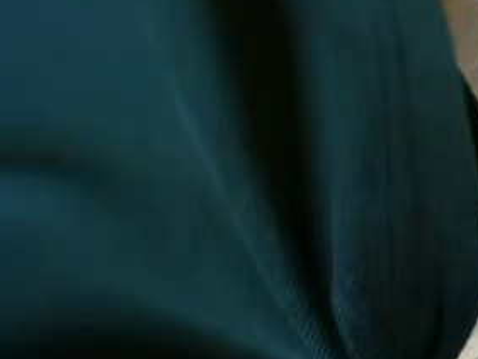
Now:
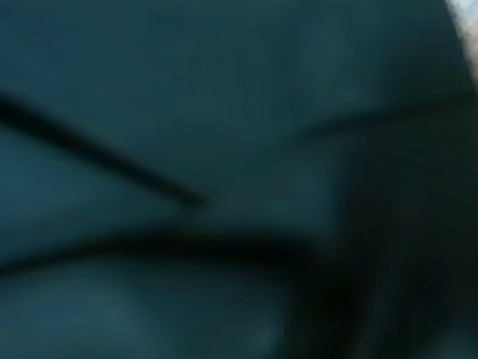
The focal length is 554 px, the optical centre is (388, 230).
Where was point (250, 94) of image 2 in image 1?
out of view
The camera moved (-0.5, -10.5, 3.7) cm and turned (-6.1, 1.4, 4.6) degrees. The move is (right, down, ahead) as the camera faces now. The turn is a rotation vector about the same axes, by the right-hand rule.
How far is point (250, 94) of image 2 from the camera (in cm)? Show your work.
In image 1: out of view, so can't triangulate
Estimated depth ≈ 14.8 cm
